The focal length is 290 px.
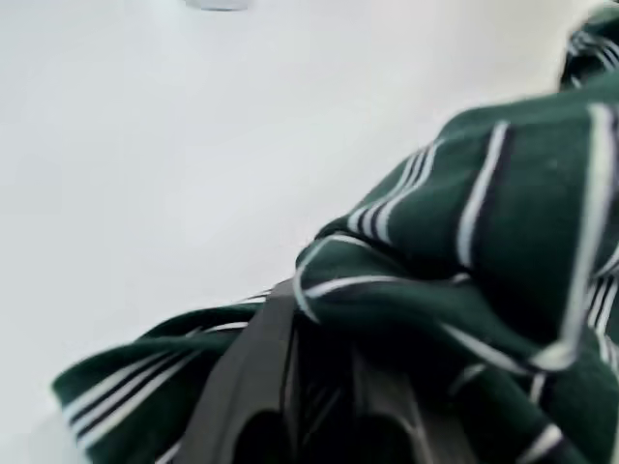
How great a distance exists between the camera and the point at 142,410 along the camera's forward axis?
0.215 ft

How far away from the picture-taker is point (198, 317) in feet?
0.27

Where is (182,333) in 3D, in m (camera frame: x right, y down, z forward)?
(-0.036, 0.022, 0.079)

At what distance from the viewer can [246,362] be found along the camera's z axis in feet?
0.20

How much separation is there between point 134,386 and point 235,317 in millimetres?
26

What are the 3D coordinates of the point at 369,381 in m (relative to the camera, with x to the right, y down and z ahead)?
(0.010, 0.025, 0.057)

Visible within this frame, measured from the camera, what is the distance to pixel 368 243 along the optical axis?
0.07 meters

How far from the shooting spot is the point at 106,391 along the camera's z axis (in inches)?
2.64

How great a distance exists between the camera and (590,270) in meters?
0.06

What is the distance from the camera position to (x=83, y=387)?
0.07 m

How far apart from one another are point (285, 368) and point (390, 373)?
21 mm

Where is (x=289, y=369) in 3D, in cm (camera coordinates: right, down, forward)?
(-0.6, 2.4, 6.0)

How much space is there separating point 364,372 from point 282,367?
16 mm

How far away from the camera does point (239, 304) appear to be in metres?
0.09

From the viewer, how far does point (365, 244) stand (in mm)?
75
